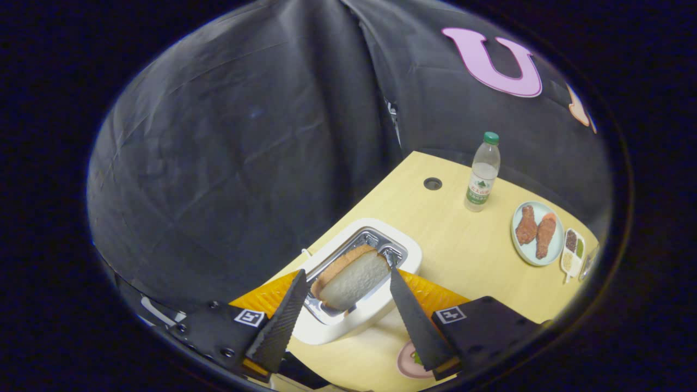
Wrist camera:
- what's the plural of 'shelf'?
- shelves
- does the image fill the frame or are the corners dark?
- The corners are dark, with the view limited to a rounded fisheye area.
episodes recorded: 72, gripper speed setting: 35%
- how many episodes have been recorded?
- 72 episodes have been recorded.
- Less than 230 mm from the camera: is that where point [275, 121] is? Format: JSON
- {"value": false}
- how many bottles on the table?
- just one
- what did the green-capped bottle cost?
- The photo can't tell me what the bottle cost.
